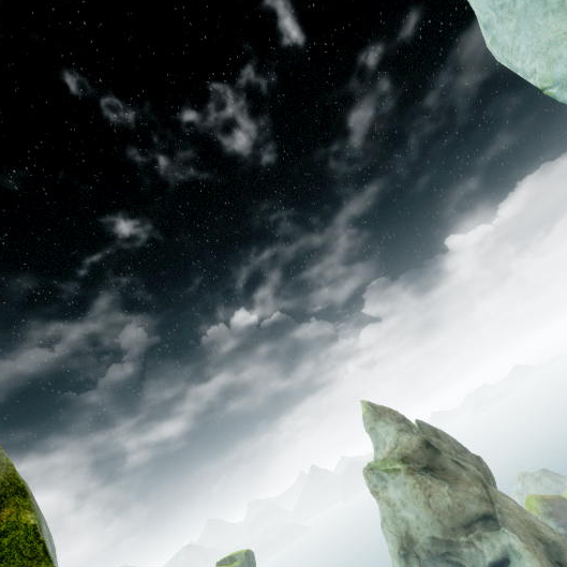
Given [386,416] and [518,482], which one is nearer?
[386,416]

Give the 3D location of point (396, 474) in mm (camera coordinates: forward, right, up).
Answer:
(38497, 12760, -21654)

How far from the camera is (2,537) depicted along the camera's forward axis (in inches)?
72.8

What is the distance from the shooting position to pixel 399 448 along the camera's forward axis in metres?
39.9

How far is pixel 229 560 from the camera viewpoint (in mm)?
58426

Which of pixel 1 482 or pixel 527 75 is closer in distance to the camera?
pixel 527 75

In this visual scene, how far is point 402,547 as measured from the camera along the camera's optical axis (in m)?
35.4

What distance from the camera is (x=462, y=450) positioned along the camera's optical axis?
48.7 metres

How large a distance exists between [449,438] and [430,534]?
1807 cm

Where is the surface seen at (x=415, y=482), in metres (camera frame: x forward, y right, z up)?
(37.08, 14.40, -21.80)

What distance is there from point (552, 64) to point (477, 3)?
538 millimetres

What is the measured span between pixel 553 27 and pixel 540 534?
45422 millimetres

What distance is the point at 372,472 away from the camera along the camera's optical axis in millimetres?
40066

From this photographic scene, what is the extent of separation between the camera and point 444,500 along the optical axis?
35154 millimetres

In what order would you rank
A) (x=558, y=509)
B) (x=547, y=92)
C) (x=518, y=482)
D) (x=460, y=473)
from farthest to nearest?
(x=518, y=482) → (x=558, y=509) → (x=460, y=473) → (x=547, y=92)

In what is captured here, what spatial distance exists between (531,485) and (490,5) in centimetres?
9295

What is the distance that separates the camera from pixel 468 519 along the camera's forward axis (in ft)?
111

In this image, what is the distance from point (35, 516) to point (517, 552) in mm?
43071

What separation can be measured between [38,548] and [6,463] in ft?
3.16

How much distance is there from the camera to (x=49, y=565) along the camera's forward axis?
1662 millimetres

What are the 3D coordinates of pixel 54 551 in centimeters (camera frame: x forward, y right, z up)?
(220, -148, -173)

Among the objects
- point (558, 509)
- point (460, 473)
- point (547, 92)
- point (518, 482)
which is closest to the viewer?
point (547, 92)
